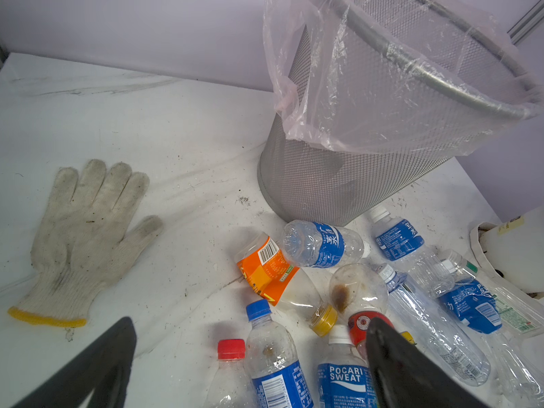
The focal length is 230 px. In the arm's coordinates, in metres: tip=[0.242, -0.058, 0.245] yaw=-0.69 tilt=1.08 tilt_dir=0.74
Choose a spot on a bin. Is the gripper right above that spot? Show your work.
Bin: at (338, 183)
Spot straight below the gripper: (201, 356)
Offset right in the picture ≈ 0.145 m
Offset up in the picture ≈ 0.173 m
Picture right, in the arm's axes = (cos(yaw), sin(yaw)) = (cos(-0.69), sin(-0.69)) = (0.771, -0.637)
Picture up, in the arm's axes = (-sin(yaw), cos(yaw)) = (0.637, 0.771)
Move = offset right * picture right + offset up * picture up = 0.145 * (0.771, -0.637) + 0.173 * (0.637, 0.771) = (0.222, 0.041) m
Goal = tip + move = (0.242, -0.058) + (0.222, 0.041) = (0.464, -0.017) m
Distance to move = sqrt(0.222^2 + 0.041^2) = 0.226 m
Lined up (within 0.02 m)? 0.226 >= 0.02, so no
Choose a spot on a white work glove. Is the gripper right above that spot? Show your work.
White work glove: at (91, 234)
Spot straight below the gripper: (201, 356)
Offset right in the picture ≈ -0.161 m
Offset up in the picture ≈ 0.130 m
Picture right, in the arm's axes = (cos(yaw), sin(yaw)) = (cos(-0.69), sin(-0.69)) = (0.771, -0.637)
Picture up, in the arm's axes = (-sin(yaw), cos(yaw)) = (0.637, 0.771)
Move = offset right * picture right + offset up * picture up = -0.161 * (0.771, -0.637) + 0.130 * (0.637, 0.771) = (-0.041, 0.203) m
Goal = tip + move = (0.242, -0.058) + (-0.041, 0.203) = (0.201, 0.145) m
Distance to move = sqrt((-0.041)^2 + 0.203^2) = 0.207 m
Lined up (within 0.02 m)? 0.207 >= 0.02, so no
